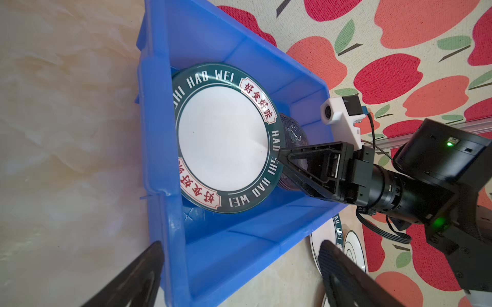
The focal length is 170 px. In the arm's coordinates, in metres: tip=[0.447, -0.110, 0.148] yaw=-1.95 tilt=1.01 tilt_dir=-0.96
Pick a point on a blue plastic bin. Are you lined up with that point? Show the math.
Blue plastic bin: pixel (241, 239)
Spot straight below the gripper: (159, 231)
Offset right in the picture ≈ 0.081 m
Offset up in the picture ≈ -0.012 m
Picture right, in the arm's axes = (cos(yaw), sin(yaw)) = (cos(-1.95), sin(-1.95)) = (-0.370, -0.929)
Picture up, in the arm's axes = (-sin(yaw), cos(yaw)) = (0.929, -0.370)
Move = offset right * picture right + offset up * picture up = 0.081 * (-0.370, -0.929) + (-0.012) * (0.929, -0.370) = (-0.041, -0.071) m
Goal = tip + move = (0.447, -0.110) + (-0.041, -0.071) = (0.406, -0.181) m
Distance to move = sqrt((-0.041)^2 + (-0.071)^2) = 0.082 m
Lined up (within 0.02 m)? 0.082 >= 0.02, so no
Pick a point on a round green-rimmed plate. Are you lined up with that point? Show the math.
Round green-rimmed plate: pixel (229, 130)
Spot straight below the gripper: (159, 231)
Offset right in the picture ≈ 0.061 m
Offset up in the picture ≈ 0.117 m
Picture right, in the arm's axes = (cos(yaw), sin(yaw)) = (cos(-1.95), sin(-1.95)) = (-0.370, -0.929)
Picture up, in the arm's axes = (-sin(yaw), cos(yaw)) = (0.929, -0.370)
Move = offset right * picture right + offset up * picture up = 0.061 * (-0.370, -0.929) + 0.117 * (0.929, -0.370) = (0.086, -0.100) m
Goal = tip + move = (0.447, -0.110) + (0.086, -0.100) = (0.533, -0.210) m
Distance to move = sqrt(0.086^2 + (-0.100)^2) = 0.132 m
Lined up (within 0.02 m)? 0.132 >= 0.02, so no
